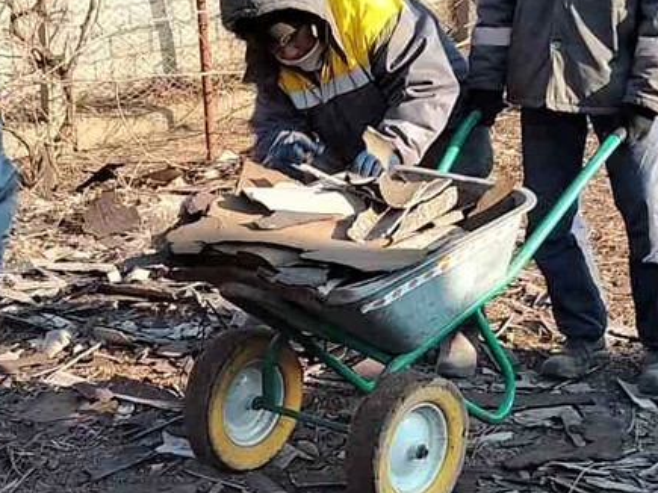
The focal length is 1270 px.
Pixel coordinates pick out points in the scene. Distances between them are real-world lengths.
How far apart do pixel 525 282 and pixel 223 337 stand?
2.35 meters

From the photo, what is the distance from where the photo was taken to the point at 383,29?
4.29 meters

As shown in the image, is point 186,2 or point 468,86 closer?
point 468,86

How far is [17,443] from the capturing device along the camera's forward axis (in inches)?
180

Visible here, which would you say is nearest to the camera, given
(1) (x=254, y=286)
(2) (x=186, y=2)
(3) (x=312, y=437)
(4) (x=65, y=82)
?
(1) (x=254, y=286)

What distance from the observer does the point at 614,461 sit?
439 cm

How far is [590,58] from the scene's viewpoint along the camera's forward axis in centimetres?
465

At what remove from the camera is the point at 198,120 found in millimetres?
9403

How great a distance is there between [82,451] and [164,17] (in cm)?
562

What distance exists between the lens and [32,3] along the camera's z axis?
7743mm

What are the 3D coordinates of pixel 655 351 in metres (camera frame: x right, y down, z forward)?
(1.25, 0.40, 4.97)

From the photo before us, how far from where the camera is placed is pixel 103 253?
6566 mm

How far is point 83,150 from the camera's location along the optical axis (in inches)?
346

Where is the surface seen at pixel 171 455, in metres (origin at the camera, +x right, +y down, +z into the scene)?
(-0.56, 0.74, 4.47)

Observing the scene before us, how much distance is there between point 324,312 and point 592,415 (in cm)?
155

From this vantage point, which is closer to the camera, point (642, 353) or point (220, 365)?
point (220, 365)

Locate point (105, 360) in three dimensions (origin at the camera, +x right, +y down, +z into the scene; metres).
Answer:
(-0.94, 0.48, 5.29)

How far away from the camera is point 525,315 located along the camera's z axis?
571 cm

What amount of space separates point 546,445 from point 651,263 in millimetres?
842

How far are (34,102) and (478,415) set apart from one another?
446 cm

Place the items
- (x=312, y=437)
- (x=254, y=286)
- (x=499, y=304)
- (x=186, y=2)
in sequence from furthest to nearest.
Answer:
(x=186, y=2)
(x=499, y=304)
(x=312, y=437)
(x=254, y=286)

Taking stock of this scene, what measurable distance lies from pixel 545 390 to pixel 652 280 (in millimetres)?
583

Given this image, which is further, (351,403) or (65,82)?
(65,82)
